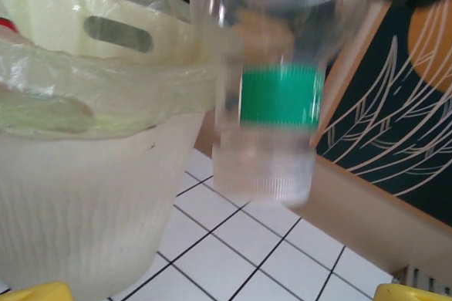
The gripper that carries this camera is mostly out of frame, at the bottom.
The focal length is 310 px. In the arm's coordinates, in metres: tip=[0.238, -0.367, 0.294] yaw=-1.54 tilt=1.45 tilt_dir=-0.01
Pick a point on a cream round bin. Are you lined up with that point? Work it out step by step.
Cream round bin: at (71, 211)
Where the gripper would land if lowered vertically: below the image
Offset right in the image ≈ -0.100 m
Offset up in the image ≈ 0.143 m
Image right, in the arm's axes = (cos(yaw), sin(yaw)) = (cos(-1.54), sin(-1.54)) = (0.031, -1.000)
Image up, in the arm's axes = (-sin(yaw), cos(yaw)) = (1.000, 0.031)
Move = offset right · image right + offset up · image up = -0.100 · (0.031, -1.000) + 0.143 · (1.000, 0.031) = (0.140, 0.104) m
Target = tip + move = (0.238, -0.367) + (0.140, 0.104) = (0.378, -0.263) m
Length of the move = √(0.140² + 0.104²) = 0.174 m
Lined up (within 0.02 m)? 0.174 ≥ 0.02, so no
